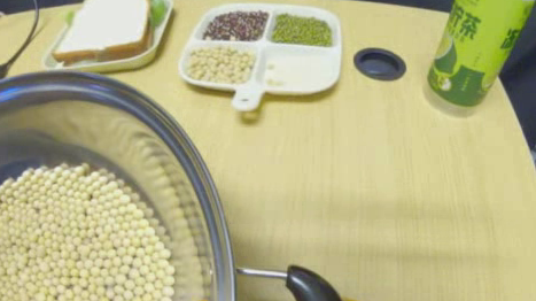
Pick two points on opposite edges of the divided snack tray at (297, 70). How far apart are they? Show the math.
Physical size ≈ 16.8 cm
Edge pixels: (180, 56), (341, 56)
Size in pixels = 341 - 180 = 161 px
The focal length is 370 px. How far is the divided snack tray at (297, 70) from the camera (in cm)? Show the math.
Distance = focal length × physical size / size in pixels = 370 × 16.8 / 161 = 38.6 cm
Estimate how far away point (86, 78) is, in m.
0.181
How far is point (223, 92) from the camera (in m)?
0.354
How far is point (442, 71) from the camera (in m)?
0.301
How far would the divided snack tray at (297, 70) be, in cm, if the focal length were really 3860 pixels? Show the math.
Distance = focal length × physical size / size in pixels = 3860 × 16.8 / 161 = 402.8 cm
